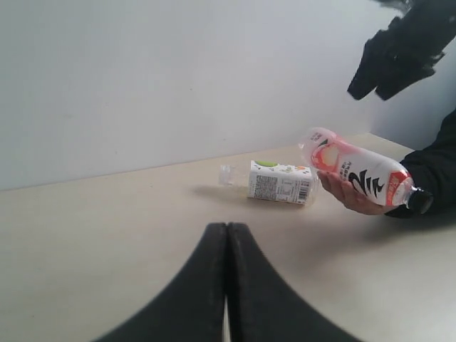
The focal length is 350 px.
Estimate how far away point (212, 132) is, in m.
0.784
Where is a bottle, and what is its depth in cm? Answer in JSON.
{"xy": [377, 176], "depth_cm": 43.8}
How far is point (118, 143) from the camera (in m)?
0.679
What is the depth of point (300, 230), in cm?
56.8
